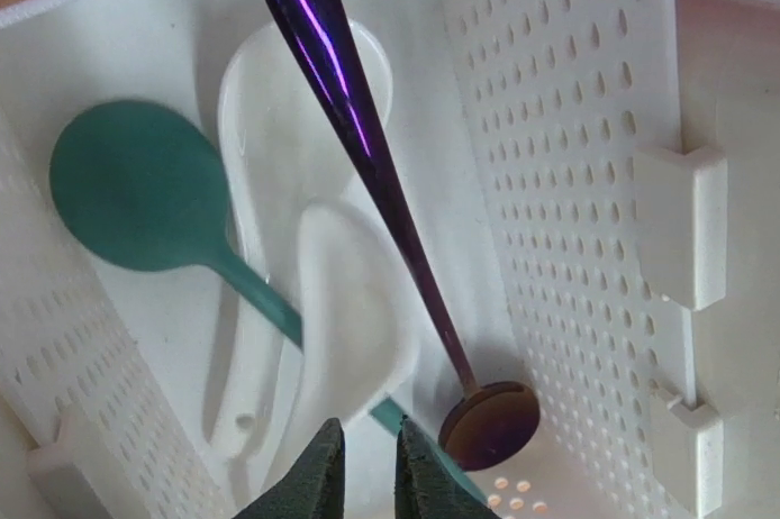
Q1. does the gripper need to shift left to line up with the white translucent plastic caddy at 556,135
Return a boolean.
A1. false

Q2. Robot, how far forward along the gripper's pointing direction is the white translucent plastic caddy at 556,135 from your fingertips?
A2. In the gripper's forward direction, the gap from the tips to the white translucent plastic caddy at 556,135 measures 6.9 cm.

